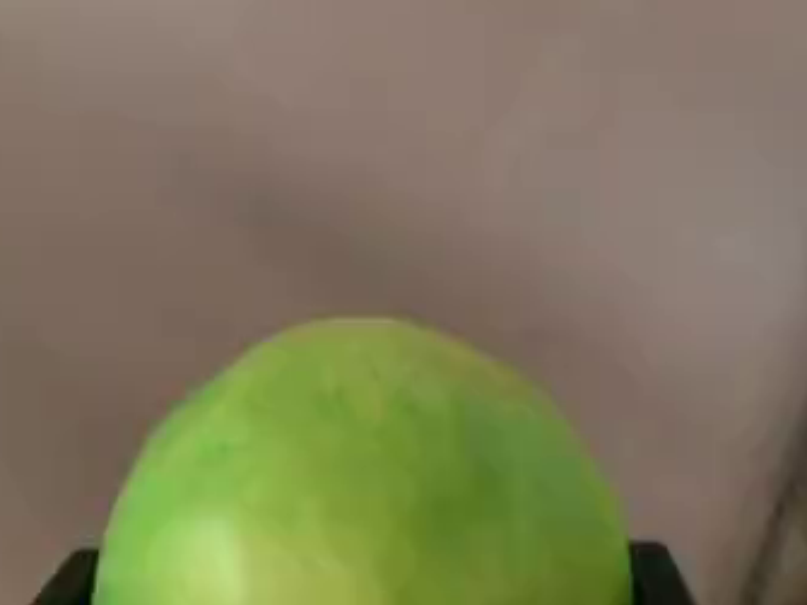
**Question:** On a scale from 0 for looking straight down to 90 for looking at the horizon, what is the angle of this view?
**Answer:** Roughly 14°

